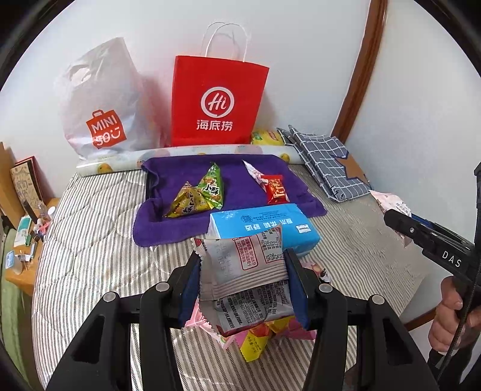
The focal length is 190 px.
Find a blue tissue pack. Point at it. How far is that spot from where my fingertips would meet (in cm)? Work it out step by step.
Where the fingertips would meet: at (243, 253), depth: about 13.1 cm
Blue tissue pack: at (299, 234), depth: about 26.9 cm
Ahead = object depth - fingertip depth = 26.9 - 13.1 = 13.8 cm
Right of the fingertips: about 8.4 cm
Down from the fingertips: about 0.9 cm
Straight-line distance = sqrt(ahead^2 + right^2 + down^2) = sqrt(13.8^2 + 8.4^2 + 0.9^2) = 16.2 cm
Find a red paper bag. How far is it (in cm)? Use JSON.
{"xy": [216, 94], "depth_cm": 39.7}
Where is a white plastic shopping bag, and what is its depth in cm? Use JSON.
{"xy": [105, 112], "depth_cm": 28.2}
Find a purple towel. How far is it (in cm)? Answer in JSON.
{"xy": [152, 228], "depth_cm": 25.2}
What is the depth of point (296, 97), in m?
0.58
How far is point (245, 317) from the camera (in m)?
0.09
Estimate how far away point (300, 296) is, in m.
0.07
